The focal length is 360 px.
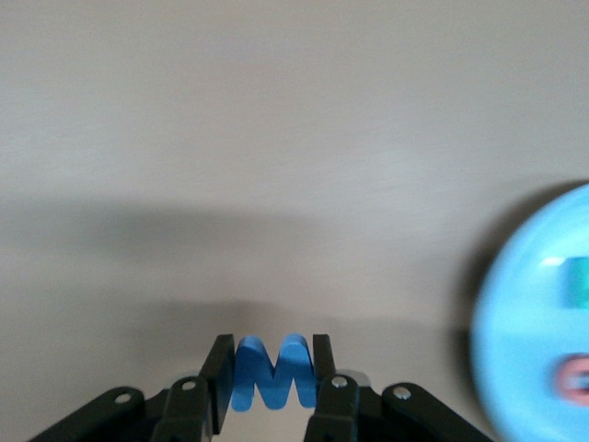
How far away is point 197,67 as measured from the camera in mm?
225

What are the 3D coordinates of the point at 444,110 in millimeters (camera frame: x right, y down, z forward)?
(96, -73, 229)

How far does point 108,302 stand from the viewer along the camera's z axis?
0.227m

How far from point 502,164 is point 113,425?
0.246m

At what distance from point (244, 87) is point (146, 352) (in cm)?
18.1

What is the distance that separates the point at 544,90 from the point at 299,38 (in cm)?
16.3

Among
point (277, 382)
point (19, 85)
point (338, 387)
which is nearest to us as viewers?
point (338, 387)

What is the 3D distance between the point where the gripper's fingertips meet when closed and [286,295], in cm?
6.7

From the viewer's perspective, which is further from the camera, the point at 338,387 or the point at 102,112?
the point at 102,112

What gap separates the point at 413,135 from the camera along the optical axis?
229 mm

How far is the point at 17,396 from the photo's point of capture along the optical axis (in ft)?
0.747

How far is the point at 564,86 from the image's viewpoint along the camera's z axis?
0.757 ft

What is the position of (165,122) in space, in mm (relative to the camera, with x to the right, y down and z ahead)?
(-84, -64, 226)

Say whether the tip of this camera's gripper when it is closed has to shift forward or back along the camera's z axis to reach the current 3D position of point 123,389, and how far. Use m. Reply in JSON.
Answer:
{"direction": "back", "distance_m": 0.053}

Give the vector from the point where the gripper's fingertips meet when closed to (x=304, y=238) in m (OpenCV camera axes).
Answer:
(0.016, -0.049, 0.065)

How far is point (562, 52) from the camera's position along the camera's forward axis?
0.755 ft

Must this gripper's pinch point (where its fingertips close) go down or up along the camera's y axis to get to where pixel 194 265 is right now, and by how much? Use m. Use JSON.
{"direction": "up", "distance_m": 0.032}

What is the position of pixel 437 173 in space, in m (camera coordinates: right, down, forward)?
(0.091, -0.032, 0.230)

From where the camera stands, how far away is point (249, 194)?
8.97 inches

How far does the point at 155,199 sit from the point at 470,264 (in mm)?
208

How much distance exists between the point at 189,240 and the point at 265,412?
0.122 m

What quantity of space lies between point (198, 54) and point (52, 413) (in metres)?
0.250

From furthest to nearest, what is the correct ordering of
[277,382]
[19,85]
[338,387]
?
1. [19,85]
2. [277,382]
3. [338,387]

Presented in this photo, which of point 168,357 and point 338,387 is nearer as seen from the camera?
point 338,387

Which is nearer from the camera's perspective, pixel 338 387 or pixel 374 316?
pixel 338 387

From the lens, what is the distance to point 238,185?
0.228 meters

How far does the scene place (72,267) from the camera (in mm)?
226
